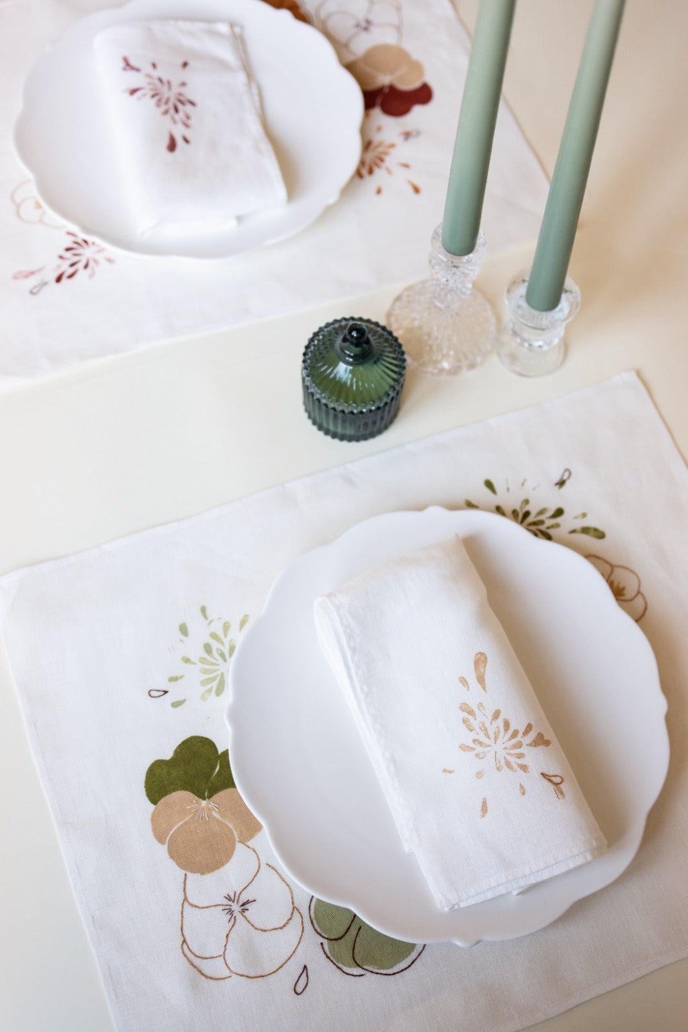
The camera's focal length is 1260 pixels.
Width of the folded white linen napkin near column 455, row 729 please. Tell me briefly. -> Somewhere near 101 mm.
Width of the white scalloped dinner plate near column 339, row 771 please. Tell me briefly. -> Somewhere near 267 mm.
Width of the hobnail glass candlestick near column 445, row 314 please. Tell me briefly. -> Somewhere near 75 mm.
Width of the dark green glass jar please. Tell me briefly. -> Somewhere near 79 mm.
